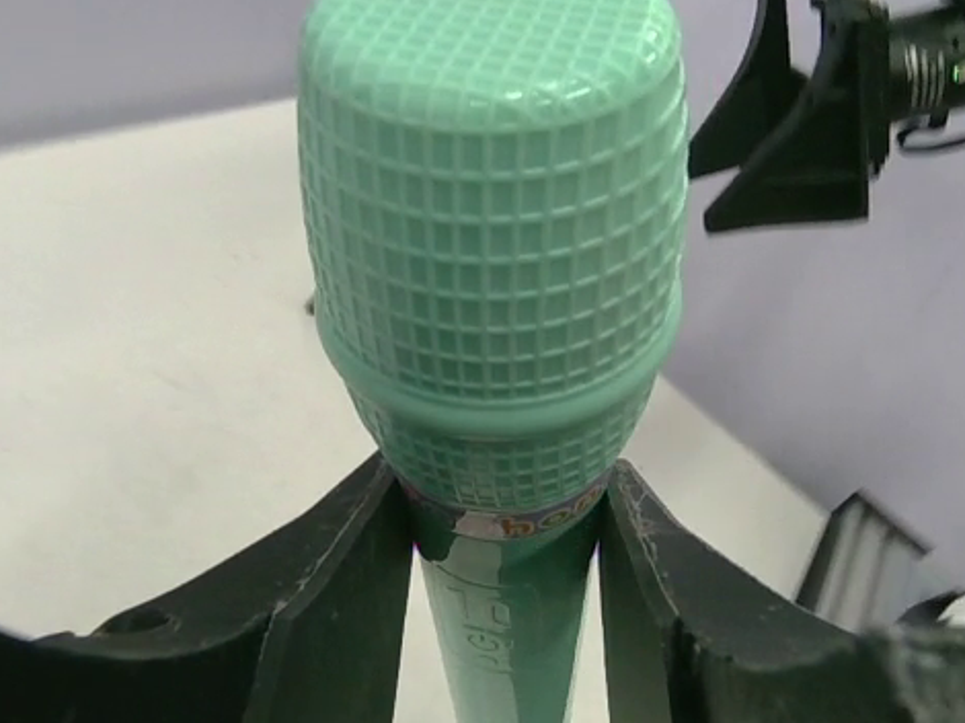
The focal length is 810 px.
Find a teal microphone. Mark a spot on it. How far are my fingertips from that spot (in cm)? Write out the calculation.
Where the fingertips would meet: at (504, 472), depth ~ 14.9 cm
Teal microphone: at (491, 107), depth ~ 6.6 cm
Ahead = object depth - fingertip depth = 6.6 - 14.9 = -8.3 cm
Right of the fingertips ~ 0.2 cm
Down from the fingertips ~ -3.9 cm
Straight-line distance = sqrt(ahead**2 + right**2 + down**2) = sqrt((-8.3)**2 + 0.2**2 + (-3.9)**2) = 9.2 cm
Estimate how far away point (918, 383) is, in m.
0.754
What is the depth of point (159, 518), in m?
0.479
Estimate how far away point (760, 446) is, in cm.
85.6
